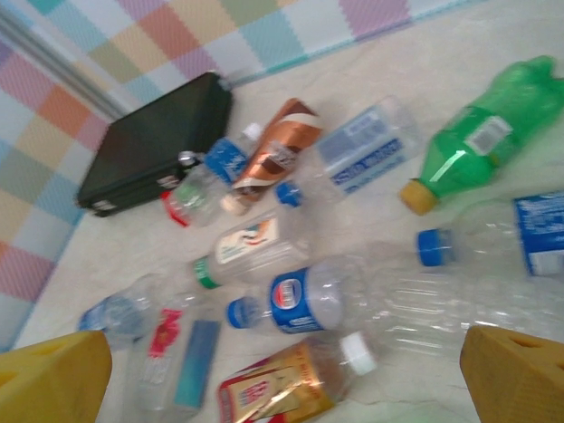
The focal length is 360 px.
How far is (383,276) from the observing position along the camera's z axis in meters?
0.271

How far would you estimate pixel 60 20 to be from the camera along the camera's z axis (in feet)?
2.198

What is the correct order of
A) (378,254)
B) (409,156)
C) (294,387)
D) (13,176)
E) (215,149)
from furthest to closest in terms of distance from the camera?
(13,176) > (215,149) > (409,156) > (378,254) > (294,387)

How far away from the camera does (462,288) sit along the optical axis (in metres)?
0.240

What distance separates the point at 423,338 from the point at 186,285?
10.27 inches

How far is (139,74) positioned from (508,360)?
0.823 m

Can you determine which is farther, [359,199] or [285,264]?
[359,199]

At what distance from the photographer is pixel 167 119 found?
0.588 m

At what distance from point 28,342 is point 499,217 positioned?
723mm

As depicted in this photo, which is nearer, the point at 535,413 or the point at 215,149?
the point at 535,413

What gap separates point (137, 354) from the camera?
400 mm

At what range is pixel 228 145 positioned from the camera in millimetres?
463

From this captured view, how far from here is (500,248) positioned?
0.245 meters

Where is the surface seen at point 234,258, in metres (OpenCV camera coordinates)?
(-0.048, 0.047, 0.358)

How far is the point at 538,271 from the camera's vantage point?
0.234m

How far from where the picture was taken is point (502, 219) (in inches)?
9.65

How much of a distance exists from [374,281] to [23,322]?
729 mm

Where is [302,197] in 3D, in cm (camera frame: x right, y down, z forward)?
(2.3, -1.6, 40.0)

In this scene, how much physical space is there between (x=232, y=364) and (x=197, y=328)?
5.2 centimetres

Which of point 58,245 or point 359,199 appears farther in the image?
point 58,245

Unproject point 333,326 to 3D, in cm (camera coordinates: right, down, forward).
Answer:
(4.2, 9.4, 29.0)

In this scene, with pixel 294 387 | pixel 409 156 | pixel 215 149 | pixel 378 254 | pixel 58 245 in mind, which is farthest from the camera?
pixel 58 245

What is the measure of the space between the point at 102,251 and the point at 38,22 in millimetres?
472
